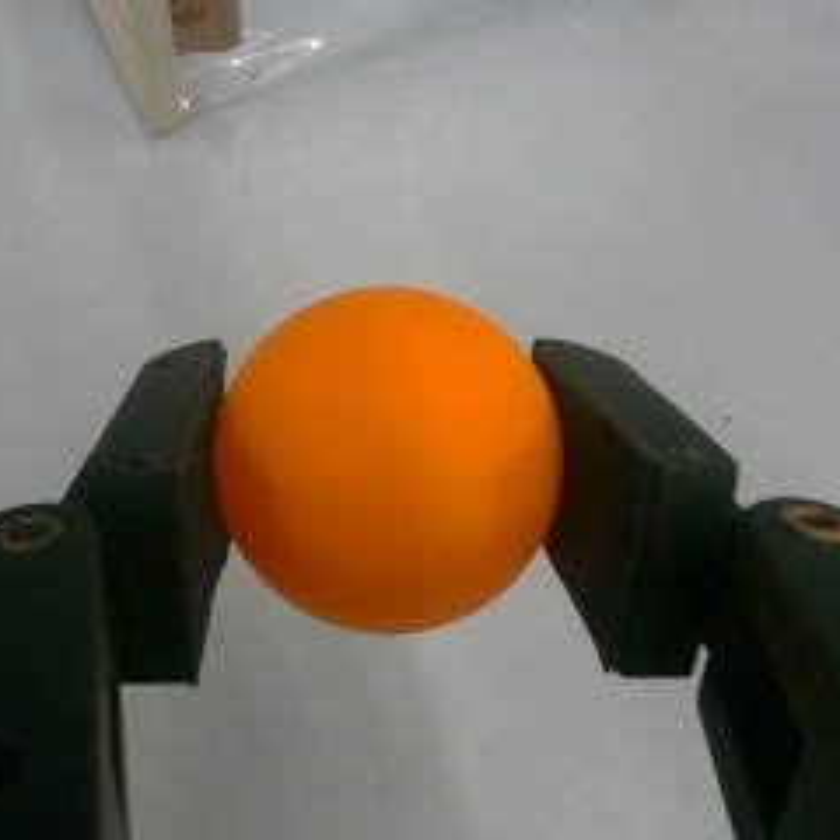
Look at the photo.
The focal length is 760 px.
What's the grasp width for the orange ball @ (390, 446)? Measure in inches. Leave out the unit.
1.7
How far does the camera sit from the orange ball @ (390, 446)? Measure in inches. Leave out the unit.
3.4
